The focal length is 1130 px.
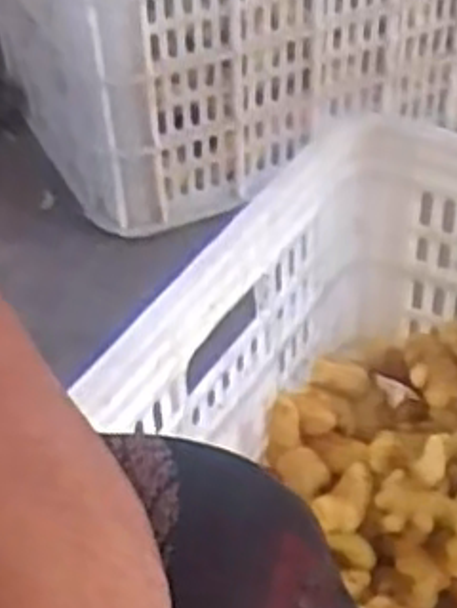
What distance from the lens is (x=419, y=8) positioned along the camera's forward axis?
3.460 feet

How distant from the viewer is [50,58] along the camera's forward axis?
1.075 m

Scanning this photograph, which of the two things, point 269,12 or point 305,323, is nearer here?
point 305,323

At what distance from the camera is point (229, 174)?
1.083 m

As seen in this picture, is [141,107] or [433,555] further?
[141,107]

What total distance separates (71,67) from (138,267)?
0.187m

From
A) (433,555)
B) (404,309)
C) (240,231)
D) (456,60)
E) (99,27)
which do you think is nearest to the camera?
(240,231)

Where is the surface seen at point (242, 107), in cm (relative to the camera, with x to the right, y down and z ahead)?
(1.4, -17.8, 103.8)

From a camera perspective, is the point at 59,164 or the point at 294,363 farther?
the point at 59,164

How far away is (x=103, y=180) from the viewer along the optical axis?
1.069 metres

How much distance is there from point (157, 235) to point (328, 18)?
248 millimetres

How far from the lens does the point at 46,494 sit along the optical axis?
297mm

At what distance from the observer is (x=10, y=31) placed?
46.31 inches

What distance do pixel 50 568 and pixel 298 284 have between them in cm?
45.4

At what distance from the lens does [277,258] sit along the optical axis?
2.241 ft

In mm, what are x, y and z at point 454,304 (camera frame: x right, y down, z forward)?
(156, 0, 776)

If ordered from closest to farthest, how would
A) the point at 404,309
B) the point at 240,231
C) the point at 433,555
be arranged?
the point at 240,231 < the point at 433,555 < the point at 404,309

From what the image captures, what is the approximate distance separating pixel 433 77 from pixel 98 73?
349mm

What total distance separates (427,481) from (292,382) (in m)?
0.127

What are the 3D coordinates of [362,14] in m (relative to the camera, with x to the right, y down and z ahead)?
(0.121, -0.260, 1.023)

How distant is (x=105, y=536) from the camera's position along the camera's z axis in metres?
0.298

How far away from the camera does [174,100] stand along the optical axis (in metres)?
1.023

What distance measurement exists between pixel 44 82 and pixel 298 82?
0.253m
